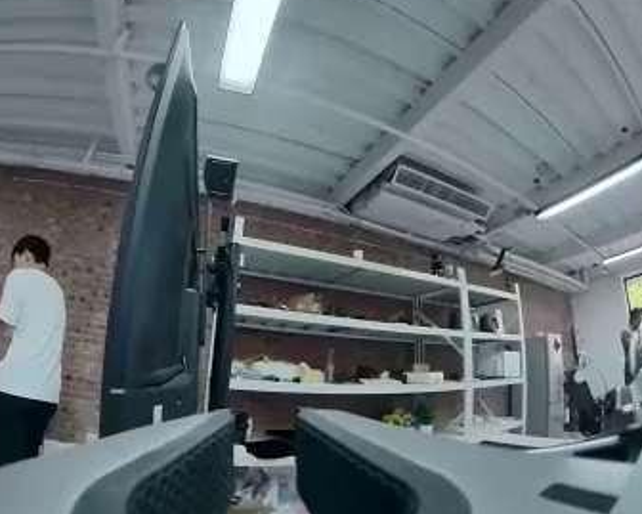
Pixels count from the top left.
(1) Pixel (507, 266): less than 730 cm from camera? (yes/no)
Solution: Yes.
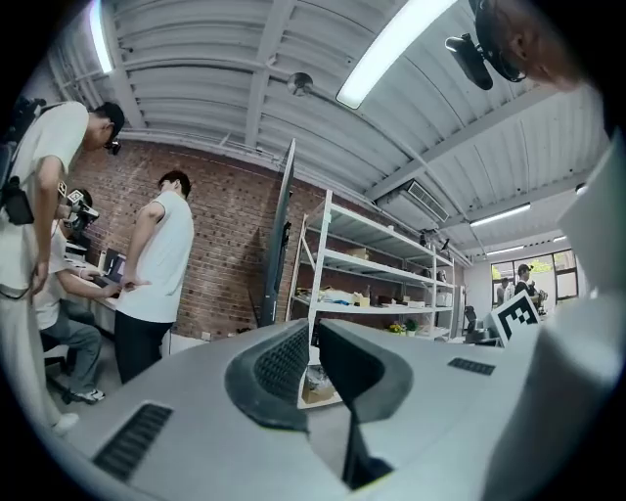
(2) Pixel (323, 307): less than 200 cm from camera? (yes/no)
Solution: Yes.
